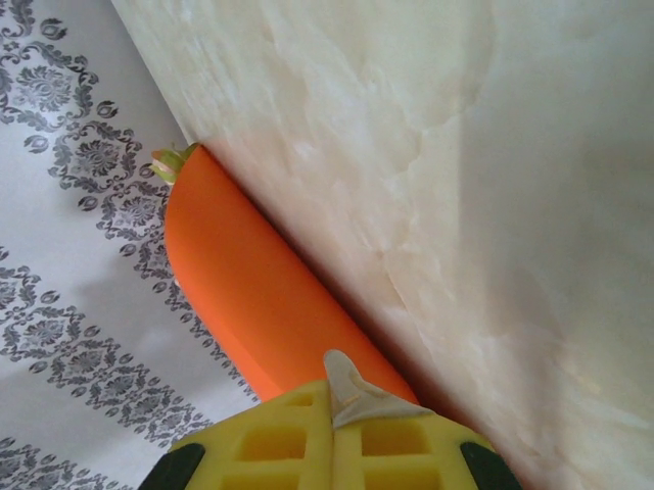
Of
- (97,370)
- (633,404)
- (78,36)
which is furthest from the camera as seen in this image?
(97,370)

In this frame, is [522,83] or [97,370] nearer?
[522,83]

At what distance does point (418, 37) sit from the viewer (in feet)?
0.266

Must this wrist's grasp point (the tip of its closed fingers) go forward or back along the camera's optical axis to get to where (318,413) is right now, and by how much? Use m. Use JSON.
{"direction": "back", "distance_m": 0.020}

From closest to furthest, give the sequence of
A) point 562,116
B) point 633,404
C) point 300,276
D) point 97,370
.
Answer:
point 562,116 → point 633,404 → point 300,276 → point 97,370

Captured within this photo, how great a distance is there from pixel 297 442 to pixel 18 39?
32.1 cm

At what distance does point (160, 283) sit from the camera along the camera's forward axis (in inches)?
16.59

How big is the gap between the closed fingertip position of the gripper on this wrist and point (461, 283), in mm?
58

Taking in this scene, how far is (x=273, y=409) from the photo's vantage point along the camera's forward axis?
75 millimetres

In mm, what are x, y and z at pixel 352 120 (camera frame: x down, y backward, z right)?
(-38, -120, 7)

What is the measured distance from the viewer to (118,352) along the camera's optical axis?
0.435m

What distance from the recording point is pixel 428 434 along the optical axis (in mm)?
67

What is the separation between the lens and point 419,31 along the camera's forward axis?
8.0 centimetres

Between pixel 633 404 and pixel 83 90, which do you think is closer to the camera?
pixel 633 404

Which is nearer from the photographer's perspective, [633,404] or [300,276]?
[633,404]

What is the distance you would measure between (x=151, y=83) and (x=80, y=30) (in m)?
0.056

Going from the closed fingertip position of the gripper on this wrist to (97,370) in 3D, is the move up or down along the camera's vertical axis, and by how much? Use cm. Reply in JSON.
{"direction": "down", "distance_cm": 9.5}

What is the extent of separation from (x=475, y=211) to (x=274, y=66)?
8.7 centimetres

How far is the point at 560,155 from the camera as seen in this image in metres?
0.071

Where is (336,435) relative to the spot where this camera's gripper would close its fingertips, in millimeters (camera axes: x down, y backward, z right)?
(-4, 27, 1)

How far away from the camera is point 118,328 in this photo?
1.374 feet

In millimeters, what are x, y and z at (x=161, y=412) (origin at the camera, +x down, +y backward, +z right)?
(215, -525, -218)

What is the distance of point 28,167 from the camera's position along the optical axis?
299 millimetres

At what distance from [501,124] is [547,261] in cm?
3.4

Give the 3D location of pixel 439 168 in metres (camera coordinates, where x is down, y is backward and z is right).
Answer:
(-0.020, -0.101, 0.028)

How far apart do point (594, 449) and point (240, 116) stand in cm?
19.3

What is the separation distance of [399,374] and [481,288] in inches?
5.00
